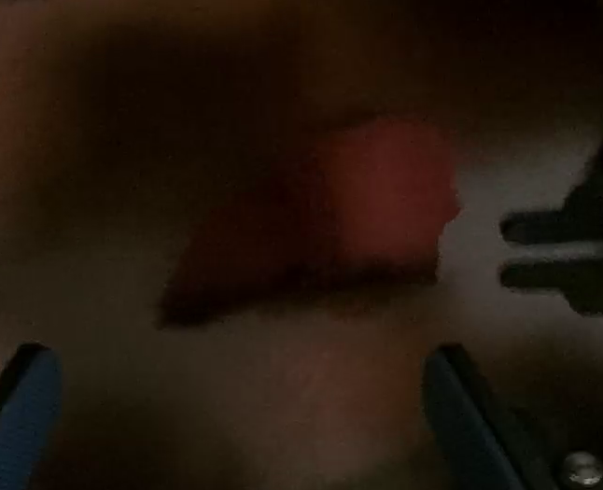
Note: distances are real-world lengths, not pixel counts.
range the spot at pixel (231, 225) to the spot at pixel (120, 475): 0.09 m
measured depth of the spot at pixel (231, 225): 0.20 m
true distance the spot at pixel (43, 164) to the spot at pixel (511, 429): 0.17 m
real distance the spot at pixel (86, 217) to the spot at pixel (392, 434): 0.13 m
more distant: the spot at pixel (120, 475) or the spot at pixel (511, 429): The spot at pixel (120, 475)
